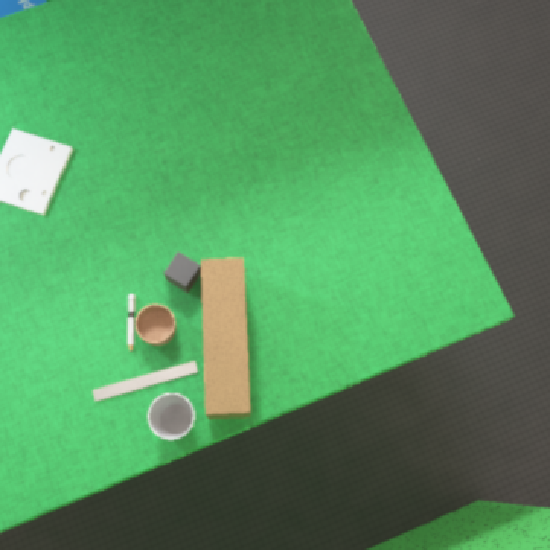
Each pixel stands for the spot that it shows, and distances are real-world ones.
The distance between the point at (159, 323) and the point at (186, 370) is 8.3 cm.
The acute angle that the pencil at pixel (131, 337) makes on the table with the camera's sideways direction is 88°.
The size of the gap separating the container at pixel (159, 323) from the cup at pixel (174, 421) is 8.2 cm.
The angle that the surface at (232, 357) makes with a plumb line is 90°.
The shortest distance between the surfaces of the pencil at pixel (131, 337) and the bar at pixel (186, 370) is 3.8 cm.
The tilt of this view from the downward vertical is 17°.
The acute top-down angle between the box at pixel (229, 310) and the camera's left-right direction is 87°.
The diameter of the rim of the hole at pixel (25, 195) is 2.1 cm.
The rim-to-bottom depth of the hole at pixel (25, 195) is 0.8 cm.
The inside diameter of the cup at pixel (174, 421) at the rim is 6.0 cm.
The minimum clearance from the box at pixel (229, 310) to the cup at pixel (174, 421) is 1.6 cm.
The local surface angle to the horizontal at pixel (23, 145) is 0°.
